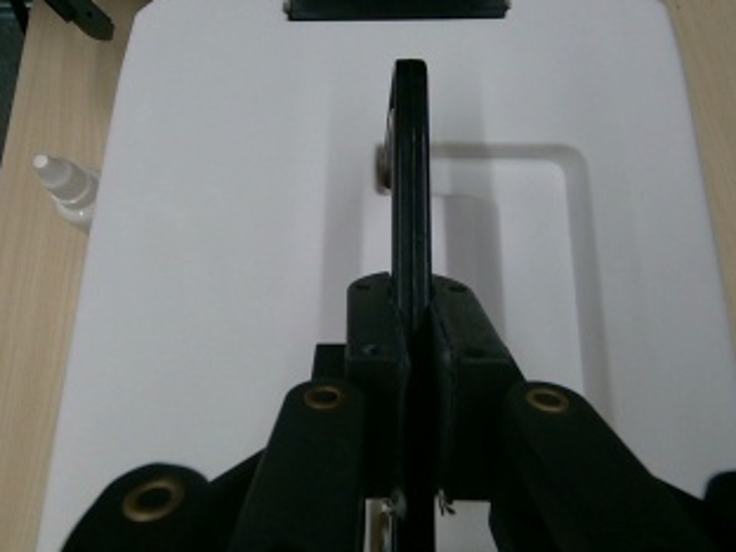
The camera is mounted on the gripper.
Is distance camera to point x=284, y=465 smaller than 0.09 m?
yes
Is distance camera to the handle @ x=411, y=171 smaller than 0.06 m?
no
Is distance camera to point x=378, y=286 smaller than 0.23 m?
yes
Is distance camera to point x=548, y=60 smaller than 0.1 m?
no
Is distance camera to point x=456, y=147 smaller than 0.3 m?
yes
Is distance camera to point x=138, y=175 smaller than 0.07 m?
no
